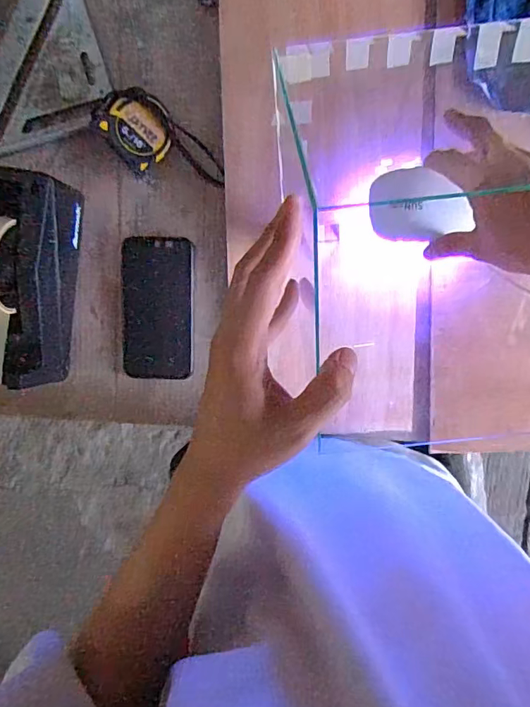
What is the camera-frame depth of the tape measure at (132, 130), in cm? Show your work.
Opposite edges: (108, 94), (164, 158)
Actual span across the view ≈ 8.3 cm
Apparent span = sqrt((164 - 108)^2 + (158 - 94)^2) = 85 px
Focal length ≈ 480 px
Depth = focal length * actual span / apparent span = 480 * 8.3 / 85 = 46.9 cm
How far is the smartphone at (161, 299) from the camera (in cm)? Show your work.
Opposite edges: (156, 236), (156, 379)
Actual span across the view ≈ 15.6 cm
Apparent span = 379 - 236 = 143 px
Depth = focal length * actual span / apparent span = 480 * 15.6 / 143 = 52.4 cm
